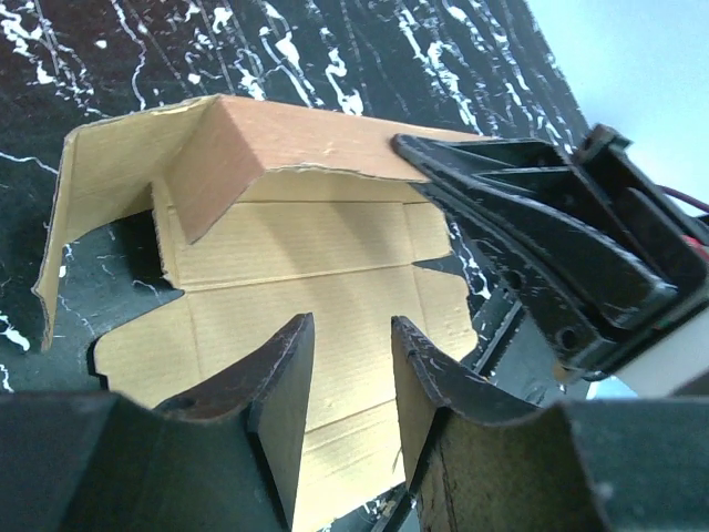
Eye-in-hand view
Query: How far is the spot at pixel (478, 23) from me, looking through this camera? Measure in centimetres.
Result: 47.8 centimetres
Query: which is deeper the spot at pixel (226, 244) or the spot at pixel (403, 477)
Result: the spot at pixel (403, 477)
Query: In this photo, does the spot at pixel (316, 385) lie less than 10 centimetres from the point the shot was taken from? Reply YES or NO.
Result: NO
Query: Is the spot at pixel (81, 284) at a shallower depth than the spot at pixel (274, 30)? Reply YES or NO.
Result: YES
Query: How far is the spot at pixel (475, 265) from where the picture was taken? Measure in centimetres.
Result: 38.3 centimetres
